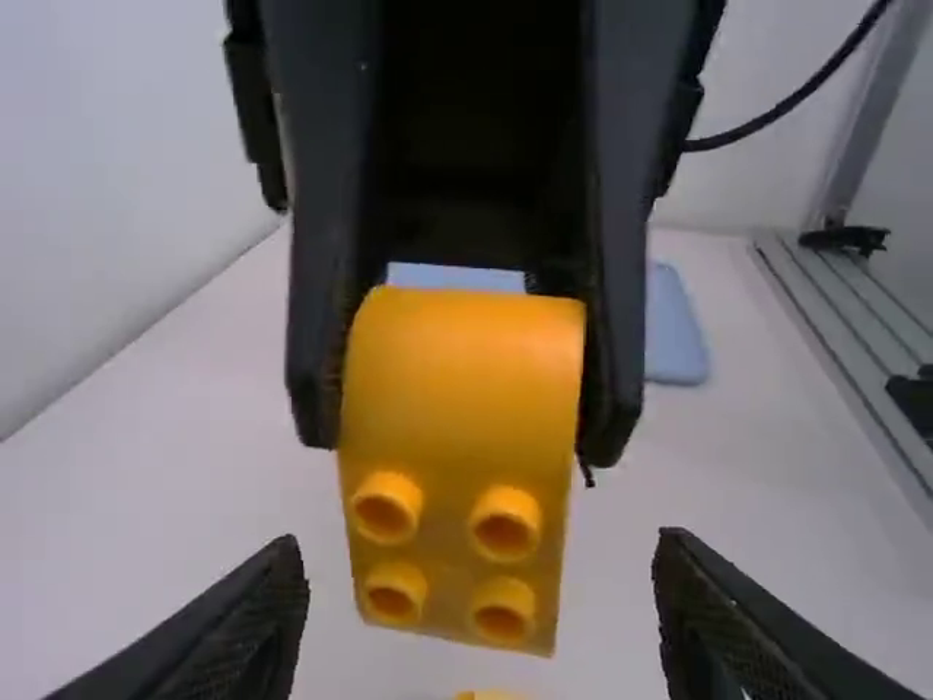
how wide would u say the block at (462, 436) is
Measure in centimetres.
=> About 3 centimetres across.
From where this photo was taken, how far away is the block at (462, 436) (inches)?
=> Roughly 3 inches from the viewpoint.
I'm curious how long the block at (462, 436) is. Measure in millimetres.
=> Approximately 53 millimetres.
